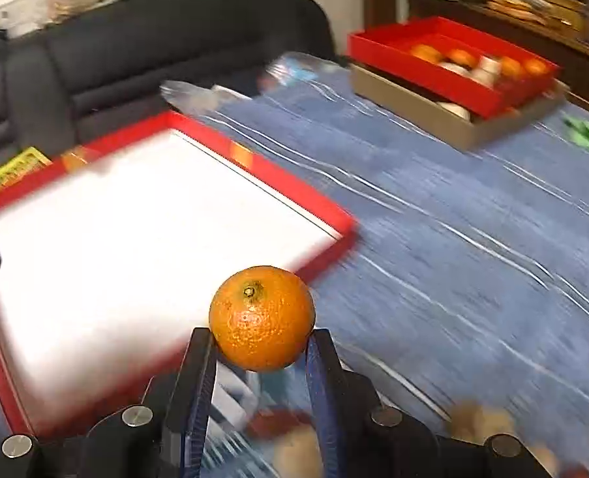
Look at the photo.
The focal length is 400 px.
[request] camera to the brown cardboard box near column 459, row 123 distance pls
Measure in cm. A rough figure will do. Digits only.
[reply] 39
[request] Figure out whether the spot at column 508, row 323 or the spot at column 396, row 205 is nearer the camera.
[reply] spot at column 508, row 323
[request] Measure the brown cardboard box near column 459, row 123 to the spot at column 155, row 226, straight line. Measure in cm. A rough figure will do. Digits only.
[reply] 32
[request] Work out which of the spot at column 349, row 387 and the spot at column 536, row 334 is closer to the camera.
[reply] spot at column 349, row 387
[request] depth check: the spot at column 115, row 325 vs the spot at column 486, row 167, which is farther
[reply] spot at column 486, row 167
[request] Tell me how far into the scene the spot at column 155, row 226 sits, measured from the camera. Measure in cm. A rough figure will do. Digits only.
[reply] 31
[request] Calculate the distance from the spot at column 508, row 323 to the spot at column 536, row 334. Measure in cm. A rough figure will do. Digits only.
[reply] 2
